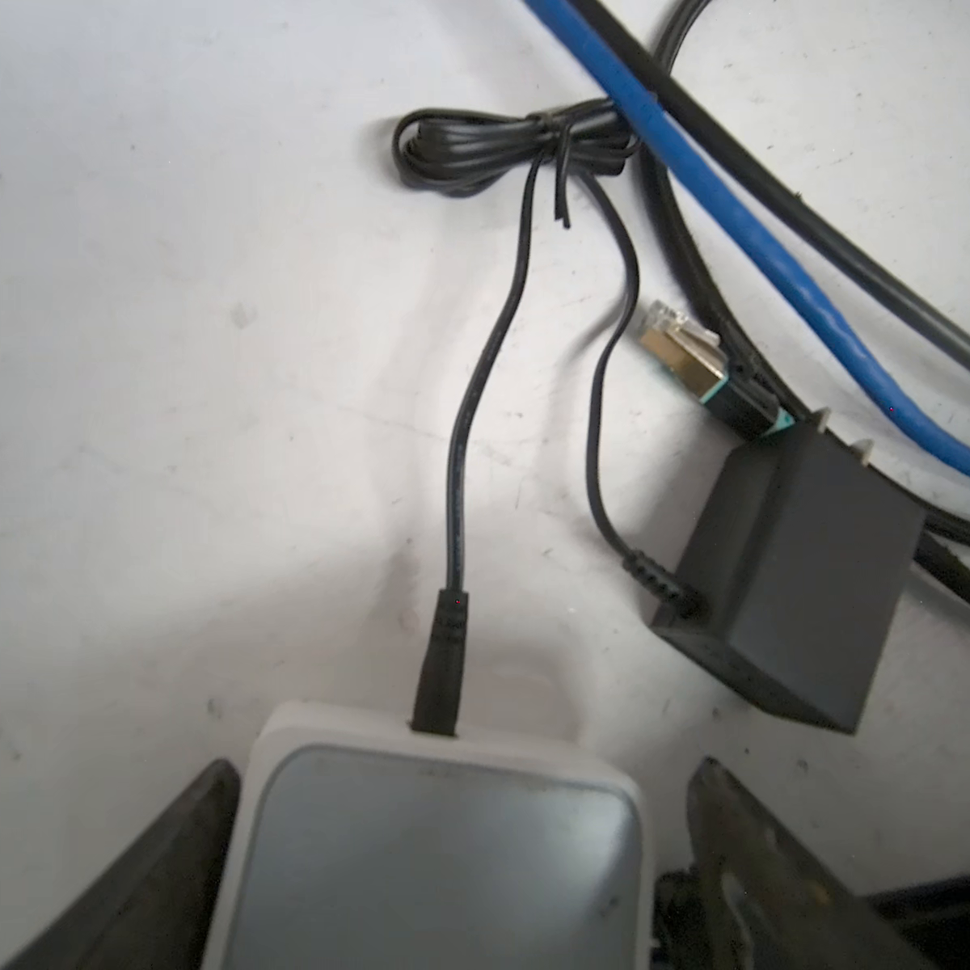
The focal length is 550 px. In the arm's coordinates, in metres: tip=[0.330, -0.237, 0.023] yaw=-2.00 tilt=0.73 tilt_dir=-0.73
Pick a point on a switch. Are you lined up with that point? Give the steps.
Switch: at (431, 858)
Where the gripper would land if lowered straight down: (457, 787)
Offset right in the image ≈ -0.009 m
Offset up in the image ≈ -0.003 m
Image right, in the arm's axes = (cos(yaw), sin(yaw)) = (cos(-2.00), sin(-2.00)) = (-0.416, -0.909)
Image up, in the arm's axes = (-sin(yaw), cos(yaw)) = (0.909, -0.416)
Move = offset right · image right + offset up · image up = -0.009 · (-0.416, -0.909) + (-0.003) · (0.909, -0.416) = (0.001, 0.009) m
Target = tip + move = (0.330, -0.237) + (0.001, 0.009) = (0.331, -0.228) m
Length of the move = √(0.001² + 0.009²) = 0.009 m
Lined up (within 0.02 m)? 0.009 < 0.02, so yes
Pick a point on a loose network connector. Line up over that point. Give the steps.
Loose network connector: at (681, 353)
Where the gripper would land if lowered straight down: (457, 787)
Offset right in the image ≈ 0.055 m
Offset up in the image ≈ 0.081 m
Image right, in the arm's axes = (cos(yaw), sin(yaw)) = (cos(-2.00), sin(-2.00)) = (-0.416, -0.909)
Image up, in the arm's axes = (-sin(yaw), cos(yaw)) = (0.909, -0.416)
Move = offset right · image right + offset up · image up = 0.055 · (-0.416, -0.909) + 0.081 · (0.909, -0.416) = (0.051, -0.084) m
Target = tip + move = (0.330, -0.237) + (0.051, -0.084) = (0.381, -0.321) m
Length of the move = √(0.051² + (-0.084)²) = 0.098 m
Already lined up (within 0.02 m)? 0.098 ≥ 0.02, so no
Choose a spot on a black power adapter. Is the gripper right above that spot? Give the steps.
Black power adapter: at (790, 579)
Where the gripper would land if lowered straight down: (457, 787)
Offset right in the image ≈ 0.064 m
Offset up in the image ≈ 0.033 m
Image right, in the arm's axes = (cos(yaw), sin(yaw)) = (cos(-2.00), sin(-2.00)) = (-0.416, -0.909)
Image up, in the arm's axes = (-sin(yaw), cos(yaw)) = (0.909, -0.416)
Move = offset right · image right + offset up · image up = 0.064 · (-0.416, -0.909) + 0.033 · (0.909, -0.416) = (0.003, -0.072) m
Target = tip + move = (0.330, -0.237) + (0.003, -0.072) = (0.333, -0.309) m
Length of the move = √(0.003² + (-0.072)²) = 0.072 m
Lined up (within 0.02 m)? 0.072 ≥ 0.02, so no
